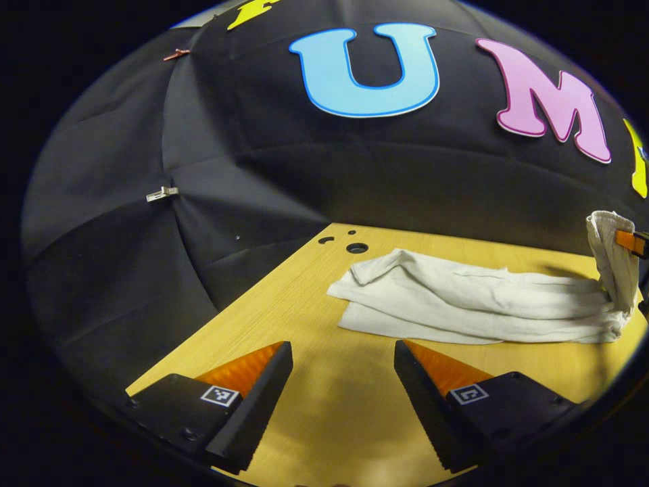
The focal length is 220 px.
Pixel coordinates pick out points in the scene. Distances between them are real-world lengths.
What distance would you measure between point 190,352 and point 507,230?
0.722 metres

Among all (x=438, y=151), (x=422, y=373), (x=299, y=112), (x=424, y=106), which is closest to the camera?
(x=422, y=373)

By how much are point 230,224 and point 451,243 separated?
66.1 cm

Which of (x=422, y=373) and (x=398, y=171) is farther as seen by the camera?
(x=398, y=171)

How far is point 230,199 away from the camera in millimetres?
618

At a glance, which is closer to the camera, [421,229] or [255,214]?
[421,229]

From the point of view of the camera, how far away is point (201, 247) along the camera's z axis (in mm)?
633

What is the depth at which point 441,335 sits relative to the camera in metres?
0.244

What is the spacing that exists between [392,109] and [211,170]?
540 millimetres

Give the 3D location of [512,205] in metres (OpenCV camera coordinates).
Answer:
(0.422, -0.101, 0.345)

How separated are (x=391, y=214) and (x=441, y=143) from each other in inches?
10.08

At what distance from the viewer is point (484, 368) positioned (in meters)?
0.172

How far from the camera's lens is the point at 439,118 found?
0.306m

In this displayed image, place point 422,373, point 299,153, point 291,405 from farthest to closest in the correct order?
point 299,153
point 291,405
point 422,373

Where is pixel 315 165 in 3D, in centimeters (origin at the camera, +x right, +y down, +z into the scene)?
(-2.6, -22.7, 52.2)

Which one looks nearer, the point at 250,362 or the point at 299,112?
the point at 250,362

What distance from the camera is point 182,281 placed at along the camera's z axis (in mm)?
600

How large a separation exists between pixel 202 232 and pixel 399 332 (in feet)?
2.110

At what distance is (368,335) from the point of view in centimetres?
27.7

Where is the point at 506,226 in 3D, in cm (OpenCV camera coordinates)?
(44.1, -5.2, 39.1)

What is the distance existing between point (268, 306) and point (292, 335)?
0.089 metres

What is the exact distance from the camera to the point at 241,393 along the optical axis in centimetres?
7.5

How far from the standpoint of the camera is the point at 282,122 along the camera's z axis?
1.484 ft
